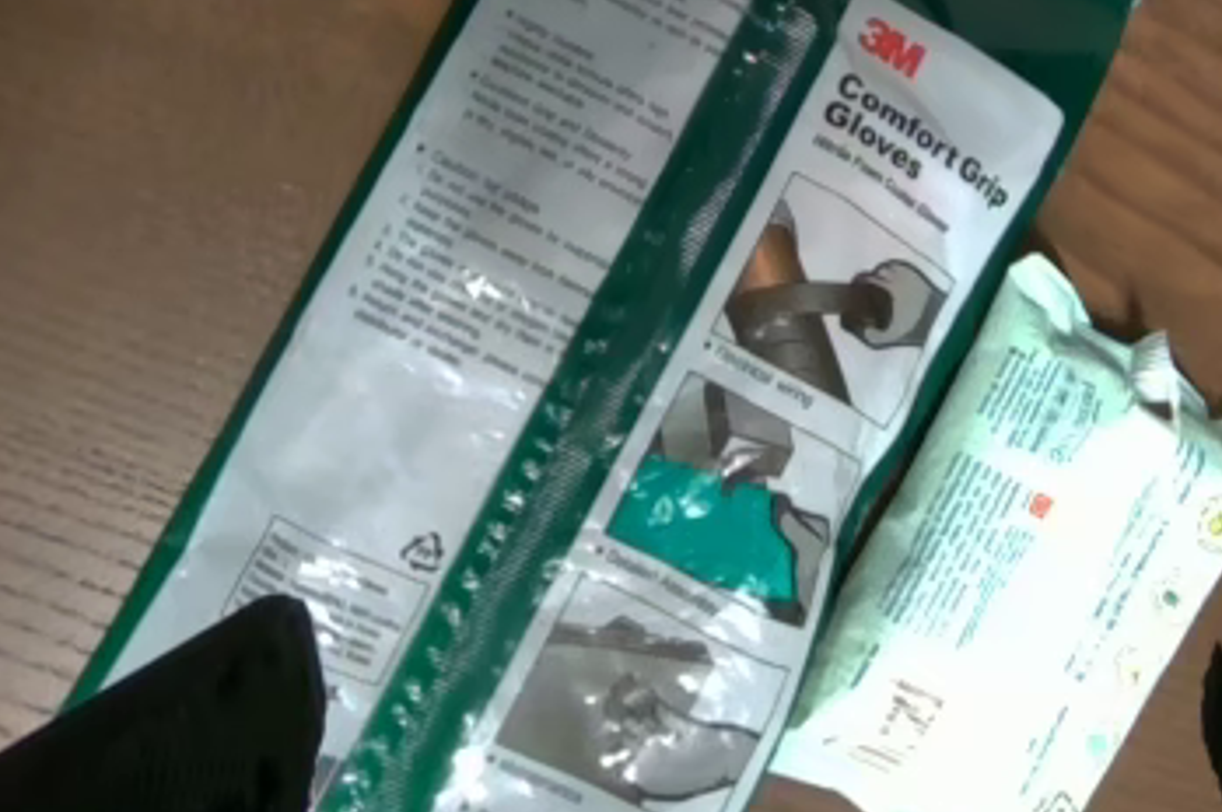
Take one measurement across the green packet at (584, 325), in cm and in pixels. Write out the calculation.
Physical size ≈ 13.0 cm
Edges: (350, 197), (881, 488)
Size in the image = sqrt((881 - 350)^2 + (488 - 197)^2) = 606 px
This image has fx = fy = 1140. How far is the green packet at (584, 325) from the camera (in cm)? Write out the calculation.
Depth = focal length * physical size / size in the image = 1140 * 13.0 / 606 = 24.5 cm
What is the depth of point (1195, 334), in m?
0.291
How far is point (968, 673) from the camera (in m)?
0.252
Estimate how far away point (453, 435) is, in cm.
23.4
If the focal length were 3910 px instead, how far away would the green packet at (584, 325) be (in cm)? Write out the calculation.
Depth = focal length * physical size / size in the image = 3910 * 13.0 / 606 = 83.9 cm
